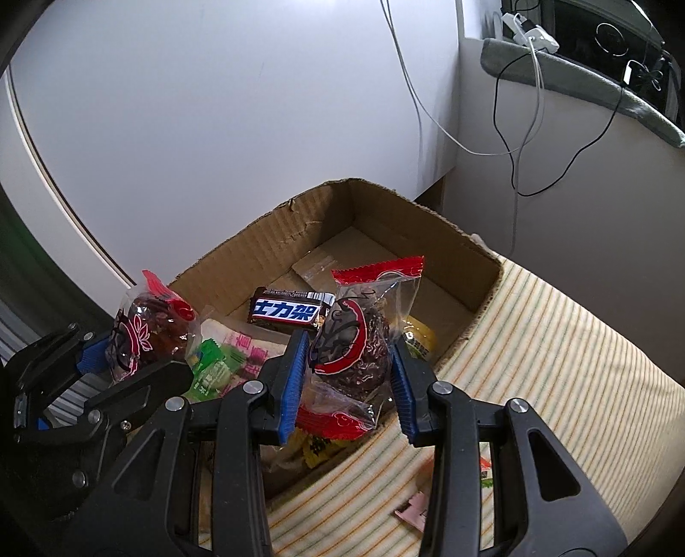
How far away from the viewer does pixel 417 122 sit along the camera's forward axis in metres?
0.373

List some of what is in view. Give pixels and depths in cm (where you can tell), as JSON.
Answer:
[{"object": "yellow packet", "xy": [422, 338], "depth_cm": 16.9}, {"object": "similar pack", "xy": [355, 338], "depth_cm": 9.3}, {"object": "pink wrapper", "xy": [413, 512]}, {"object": "cardboard box", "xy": [385, 223], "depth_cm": 23.1}]

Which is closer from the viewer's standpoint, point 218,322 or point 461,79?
point 218,322

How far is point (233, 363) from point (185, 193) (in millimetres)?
152

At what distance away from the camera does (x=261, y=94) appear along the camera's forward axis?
195mm

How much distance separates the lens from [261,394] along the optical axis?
0.072m

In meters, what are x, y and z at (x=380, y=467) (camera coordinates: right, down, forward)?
(0.023, 0.126, 0.135)

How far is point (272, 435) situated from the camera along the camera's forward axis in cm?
6.2

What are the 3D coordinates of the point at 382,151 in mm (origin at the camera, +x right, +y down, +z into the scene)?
(57, -176, 358)

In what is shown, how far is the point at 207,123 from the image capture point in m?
0.177

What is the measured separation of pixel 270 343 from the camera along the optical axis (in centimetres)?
16.6

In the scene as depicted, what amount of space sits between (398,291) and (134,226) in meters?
0.219

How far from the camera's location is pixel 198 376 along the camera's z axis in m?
0.145

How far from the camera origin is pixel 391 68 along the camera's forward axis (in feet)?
0.901

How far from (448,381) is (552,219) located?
1.560 feet

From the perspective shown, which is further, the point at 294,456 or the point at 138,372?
the point at 294,456

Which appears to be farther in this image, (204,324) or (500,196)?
(500,196)

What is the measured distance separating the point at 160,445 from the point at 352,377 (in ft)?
0.228
